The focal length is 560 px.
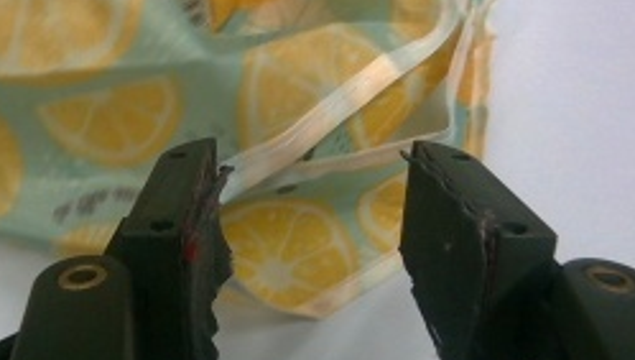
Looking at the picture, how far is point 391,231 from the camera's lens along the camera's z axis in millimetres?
176

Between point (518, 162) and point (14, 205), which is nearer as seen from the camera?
point (14, 205)

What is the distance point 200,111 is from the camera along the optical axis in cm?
11.3

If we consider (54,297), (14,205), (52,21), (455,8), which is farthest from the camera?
(455,8)

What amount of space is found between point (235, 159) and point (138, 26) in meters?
0.03

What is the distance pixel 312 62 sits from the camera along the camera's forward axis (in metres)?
0.13

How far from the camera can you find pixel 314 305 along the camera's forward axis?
0.556 ft

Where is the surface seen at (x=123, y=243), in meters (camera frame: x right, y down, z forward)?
(-0.026, 0.009, 0.073)

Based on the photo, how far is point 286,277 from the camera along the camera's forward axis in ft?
0.55

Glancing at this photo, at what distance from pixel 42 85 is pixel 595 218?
0.17m

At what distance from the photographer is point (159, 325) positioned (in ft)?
0.25

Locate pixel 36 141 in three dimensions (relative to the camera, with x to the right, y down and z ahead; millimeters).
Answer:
(-63, -9, 118)

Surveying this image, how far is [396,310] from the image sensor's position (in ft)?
0.57

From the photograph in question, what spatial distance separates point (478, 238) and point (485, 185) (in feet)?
0.05

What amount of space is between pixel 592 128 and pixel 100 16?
171mm

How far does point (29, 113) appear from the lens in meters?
0.11

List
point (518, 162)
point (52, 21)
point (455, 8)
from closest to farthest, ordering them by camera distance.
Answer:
point (52, 21)
point (455, 8)
point (518, 162)

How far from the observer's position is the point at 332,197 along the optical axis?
0.17 meters

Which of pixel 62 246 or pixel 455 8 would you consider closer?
pixel 62 246

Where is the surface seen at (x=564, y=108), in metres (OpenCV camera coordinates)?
(0.088, -0.026, 0.207)

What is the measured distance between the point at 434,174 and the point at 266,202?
77 mm

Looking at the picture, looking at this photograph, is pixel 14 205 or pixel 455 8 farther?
pixel 455 8

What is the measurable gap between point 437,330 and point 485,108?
0.406 feet
